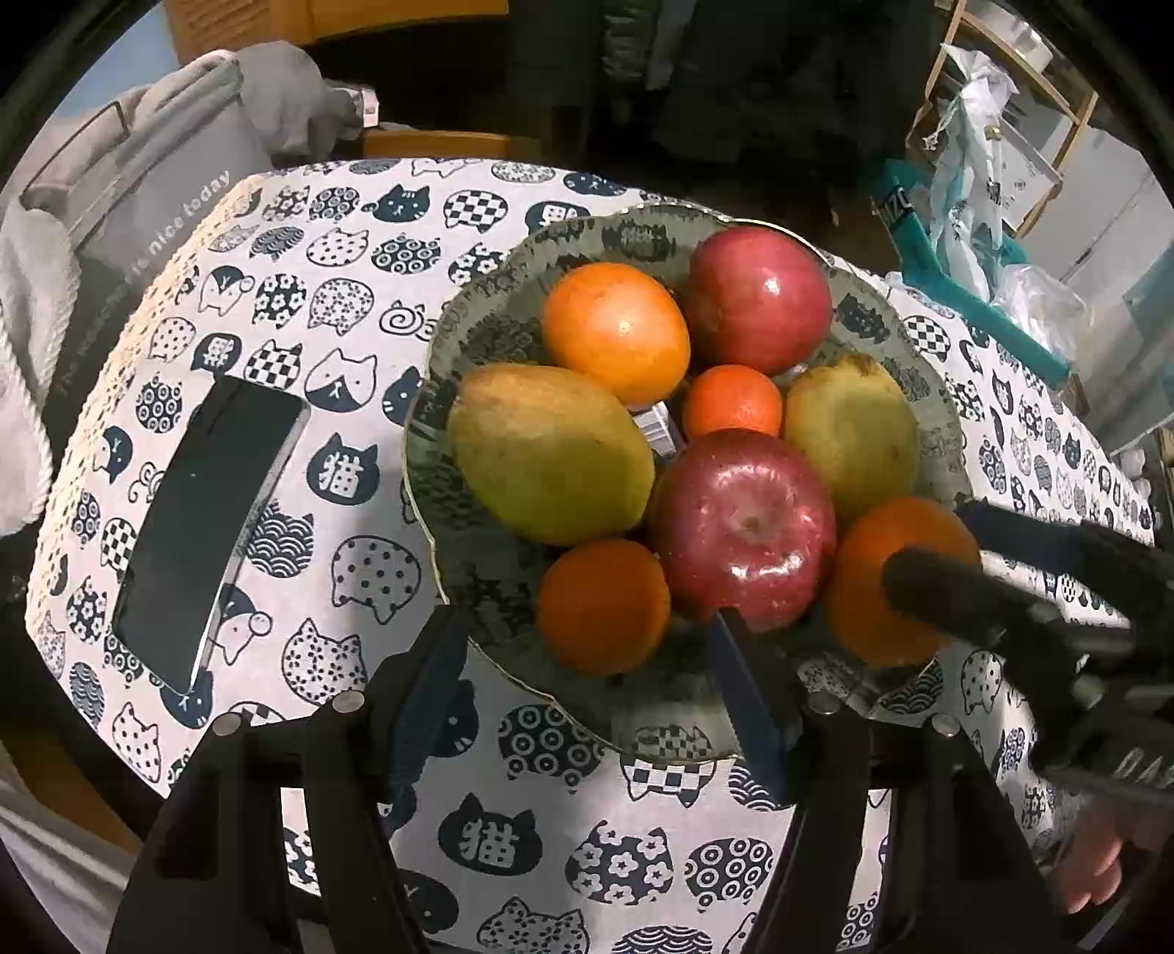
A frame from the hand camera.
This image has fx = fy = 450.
Query: Relative to the camera, what is the 3D location of the red apple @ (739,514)? Give three values in inches along the axes x right, y forward, z up.
Result: (1.9, 5.4, -0.2)
Query: Estimate where the black phone is relative to the camera in 3D, returning x, y, z in inches with axes x right, y forward, z up.
Result: (-6.9, 7.0, 1.1)
